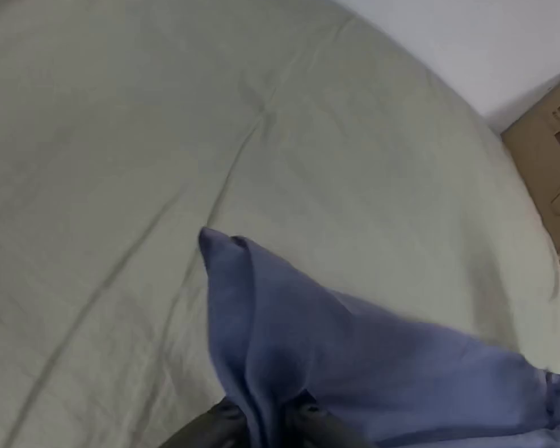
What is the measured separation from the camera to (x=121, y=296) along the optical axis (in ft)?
0.48

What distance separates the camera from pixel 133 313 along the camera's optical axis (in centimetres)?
14.6

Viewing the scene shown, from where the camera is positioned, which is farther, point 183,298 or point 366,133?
point 366,133

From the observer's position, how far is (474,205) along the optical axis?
457 millimetres

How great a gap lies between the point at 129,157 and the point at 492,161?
2.726 feet

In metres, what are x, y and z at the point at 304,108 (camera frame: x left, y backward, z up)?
(-0.027, -0.331, 0.123)

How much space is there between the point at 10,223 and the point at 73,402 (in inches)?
3.93

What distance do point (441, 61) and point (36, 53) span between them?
1138mm

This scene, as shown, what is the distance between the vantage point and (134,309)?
0.15 metres

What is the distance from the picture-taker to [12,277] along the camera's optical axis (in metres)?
0.12

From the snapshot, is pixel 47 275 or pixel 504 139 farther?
pixel 504 139

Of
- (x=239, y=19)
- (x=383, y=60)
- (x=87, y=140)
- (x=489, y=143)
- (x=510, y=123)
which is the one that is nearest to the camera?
(x=87, y=140)

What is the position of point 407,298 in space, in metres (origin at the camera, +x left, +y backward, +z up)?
(-0.108, -0.255, -0.062)

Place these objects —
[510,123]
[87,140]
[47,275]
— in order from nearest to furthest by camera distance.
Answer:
[47,275] → [87,140] → [510,123]

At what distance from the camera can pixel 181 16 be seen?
1.076 feet

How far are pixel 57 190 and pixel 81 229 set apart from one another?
31mm

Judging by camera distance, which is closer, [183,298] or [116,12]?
[183,298]

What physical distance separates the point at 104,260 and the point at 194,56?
9.12 inches

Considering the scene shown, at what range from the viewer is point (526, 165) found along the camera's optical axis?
94.4cm

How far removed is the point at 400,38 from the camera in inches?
35.69

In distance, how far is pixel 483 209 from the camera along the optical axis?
0.47 metres

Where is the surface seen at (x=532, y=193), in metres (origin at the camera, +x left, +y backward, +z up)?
(-0.861, -0.886, 0.125)

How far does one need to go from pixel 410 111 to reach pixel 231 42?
337 mm
